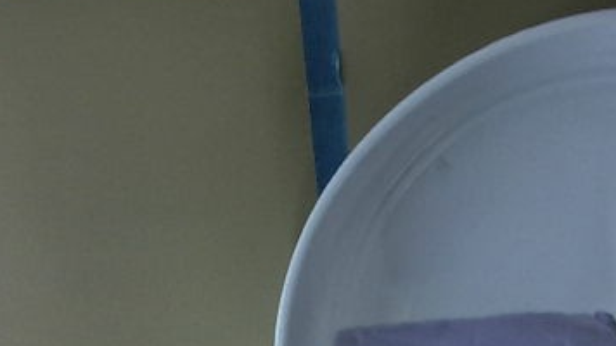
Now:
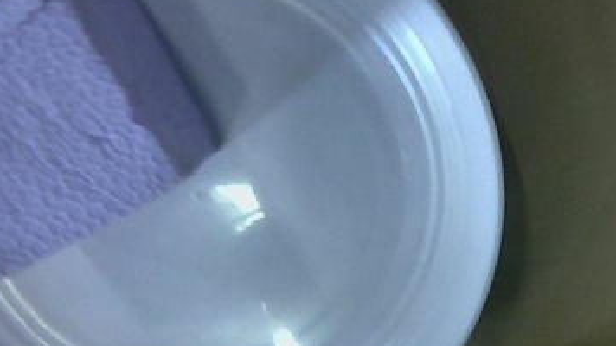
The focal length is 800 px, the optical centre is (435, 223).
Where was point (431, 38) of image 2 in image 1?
out of view
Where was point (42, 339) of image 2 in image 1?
out of view
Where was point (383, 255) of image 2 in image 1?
out of view
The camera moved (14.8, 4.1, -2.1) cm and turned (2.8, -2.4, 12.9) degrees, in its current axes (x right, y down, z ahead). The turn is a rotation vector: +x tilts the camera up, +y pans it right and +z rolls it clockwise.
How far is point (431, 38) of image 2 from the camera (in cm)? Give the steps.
Same point in image 1: out of view, so can't triangulate
Depth by eye ≈ 24.7 cm
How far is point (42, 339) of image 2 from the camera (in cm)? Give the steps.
Same point in image 1: out of view, so can't triangulate
Depth by eye ≈ 26.7 cm
